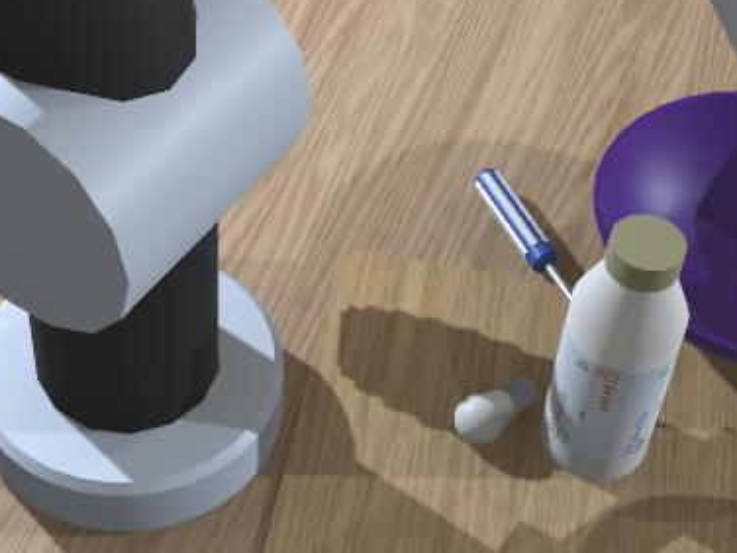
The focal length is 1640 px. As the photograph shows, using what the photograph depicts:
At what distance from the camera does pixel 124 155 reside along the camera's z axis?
21.67 inches

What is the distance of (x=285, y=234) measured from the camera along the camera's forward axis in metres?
0.816

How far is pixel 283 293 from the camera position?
0.791 m

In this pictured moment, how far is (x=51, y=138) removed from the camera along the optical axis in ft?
1.766

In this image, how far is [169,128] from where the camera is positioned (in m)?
0.565

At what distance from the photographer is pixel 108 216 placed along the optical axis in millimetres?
544
